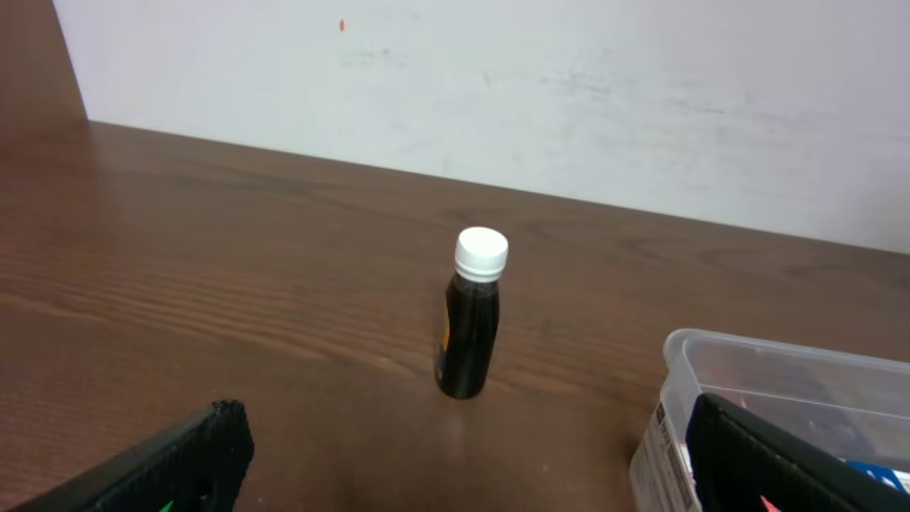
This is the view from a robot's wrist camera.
### If the picture stays fixed, which way must the frame move to put the container at (x=832, y=396) in the centre, left or right?
right

### If you cut the picture in two and binned the half with the part of the container at (x=832, y=396), which half, right or left, did you bin?
right

